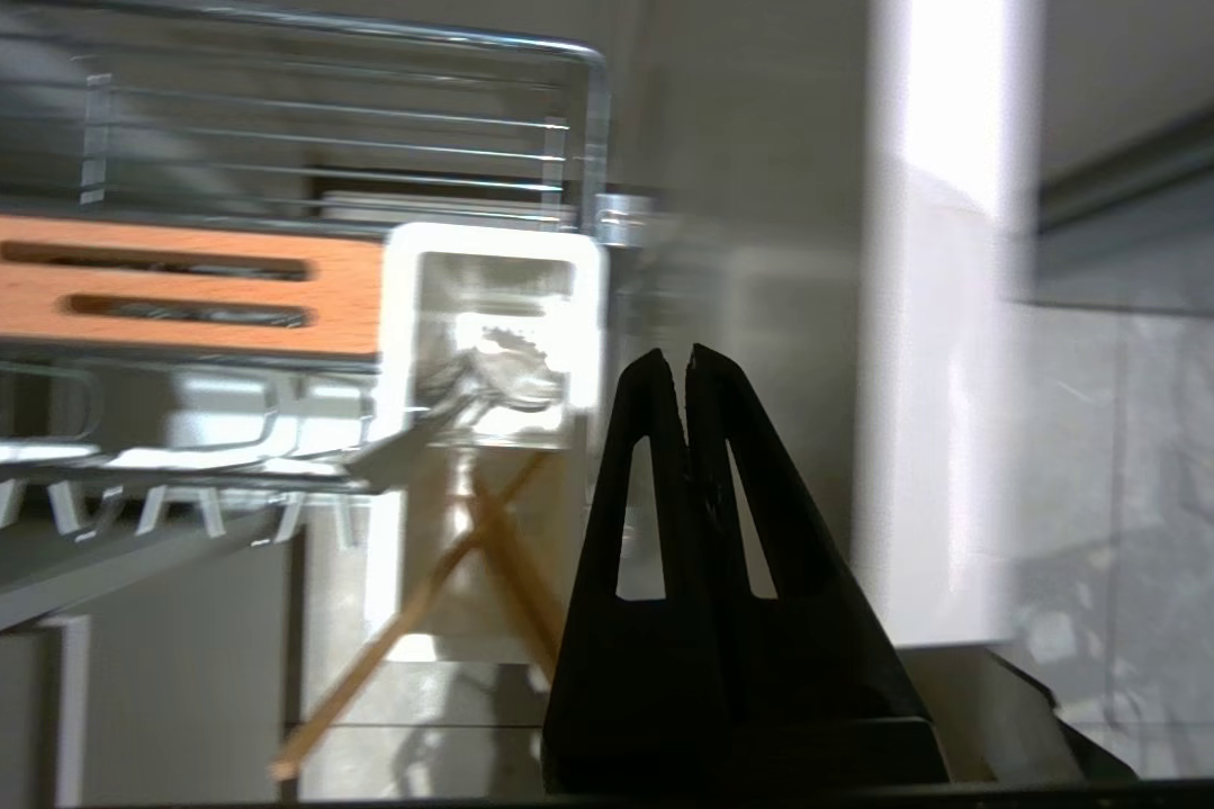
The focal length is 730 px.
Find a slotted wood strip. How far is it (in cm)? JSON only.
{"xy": [17, 294], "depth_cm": 28.5}
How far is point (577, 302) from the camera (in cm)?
30.3
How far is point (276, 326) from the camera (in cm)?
29.1
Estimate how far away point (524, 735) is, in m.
0.919
